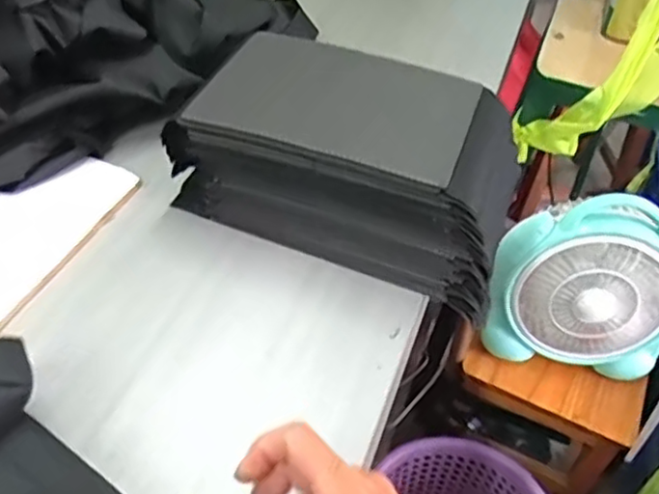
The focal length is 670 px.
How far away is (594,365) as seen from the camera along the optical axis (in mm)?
848

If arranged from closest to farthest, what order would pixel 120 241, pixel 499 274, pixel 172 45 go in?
pixel 120 241
pixel 172 45
pixel 499 274

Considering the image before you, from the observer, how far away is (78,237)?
22.50 inches

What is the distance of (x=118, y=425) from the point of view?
474 mm

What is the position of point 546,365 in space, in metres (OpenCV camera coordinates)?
(0.278, 0.151, 0.865)

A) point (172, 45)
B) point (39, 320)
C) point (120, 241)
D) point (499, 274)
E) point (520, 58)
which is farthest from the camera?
point (520, 58)

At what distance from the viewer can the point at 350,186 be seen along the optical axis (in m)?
0.526

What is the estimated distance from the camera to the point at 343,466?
0.342m

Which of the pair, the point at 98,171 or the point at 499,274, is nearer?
the point at 98,171

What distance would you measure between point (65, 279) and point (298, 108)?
25.3 cm

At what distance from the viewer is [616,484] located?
45.44 inches

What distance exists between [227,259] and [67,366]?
15.0cm

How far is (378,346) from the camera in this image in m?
0.519

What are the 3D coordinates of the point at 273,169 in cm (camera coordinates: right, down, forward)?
(-4.5, -6.2, 54.0)

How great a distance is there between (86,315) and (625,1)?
70.5cm

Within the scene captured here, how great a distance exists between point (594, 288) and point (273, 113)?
421 millimetres

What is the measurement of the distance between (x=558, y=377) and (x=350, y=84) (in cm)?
48.9

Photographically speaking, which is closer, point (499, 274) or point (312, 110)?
point (312, 110)

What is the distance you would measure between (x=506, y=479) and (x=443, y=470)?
8.9cm

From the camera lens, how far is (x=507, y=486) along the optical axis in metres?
0.943

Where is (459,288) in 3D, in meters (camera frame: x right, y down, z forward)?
(0.105, 0.033, 0.542)

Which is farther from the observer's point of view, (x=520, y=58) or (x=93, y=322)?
(x=520, y=58)

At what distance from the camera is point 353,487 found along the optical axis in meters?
0.335
